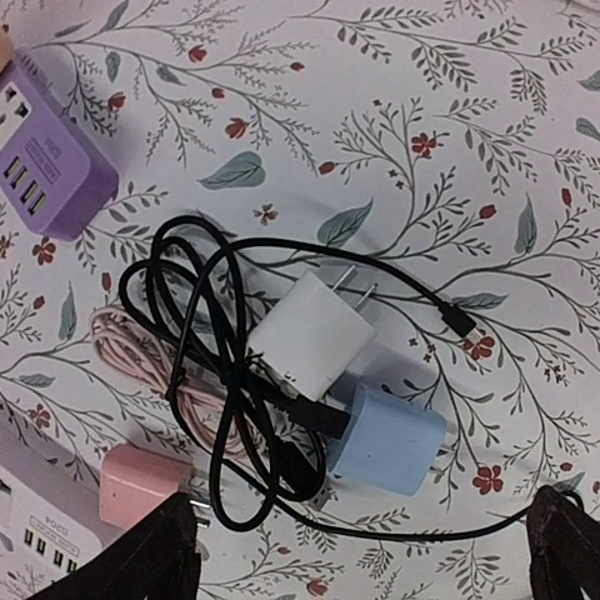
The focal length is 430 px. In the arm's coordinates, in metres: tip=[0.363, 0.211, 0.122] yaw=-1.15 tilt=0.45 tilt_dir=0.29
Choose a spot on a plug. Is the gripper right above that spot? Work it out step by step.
Plug: at (389, 444)
Where the gripper would land: (347, 420)
Gap right in the picture: about 0.017 m
Gap up in the picture: about -0.010 m
Picture right, in the arm's axes = (cos(yaw), sin(yaw)) = (cos(-1.15), sin(-1.15)) = (0.408, -0.913)
Picture up, in the arm's axes = (-sin(yaw), cos(yaw)) = (0.913, 0.408)
Move = gap right * picture right + gap up * picture up = 0.017 * (0.408, -0.913) + (-0.010) * (0.913, 0.408) = (-0.002, -0.020) m
Target = tip + move = (0.363, 0.211) + (-0.002, -0.020) = (0.361, 0.191) m
Length of the move = sqrt((-0.002)^2 + (-0.020)^2) = 0.02010 m
Lined up (within 0.02 m)? 0.02010 >= 0.02, so no
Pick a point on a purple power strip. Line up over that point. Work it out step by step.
Purple power strip: at (53, 175)
Where the gripper would land: (347, 420)
Gap right in the picture: about -0.143 m
Gap up in the picture: about 0.117 m
Picture right, in the arm's axes = (cos(yaw), sin(yaw)) = (cos(-1.15), sin(-1.15)) = (0.408, -0.913)
Picture up, in the arm's axes = (-sin(yaw), cos(yaw)) = (0.913, 0.408)
Move = gap right * picture right + gap up * picture up = -0.143 * (0.408, -0.913) + 0.117 * (0.913, 0.408) = (0.048, 0.178) m
Target = tip + move = (0.363, 0.211) + (0.048, 0.178) = (0.411, 0.389) m
Length of the move = sqrt(0.048^2 + 0.178^2) = 0.184 m
Already lined up (within 0.02 m)? 0.184 >= 0.02, so no
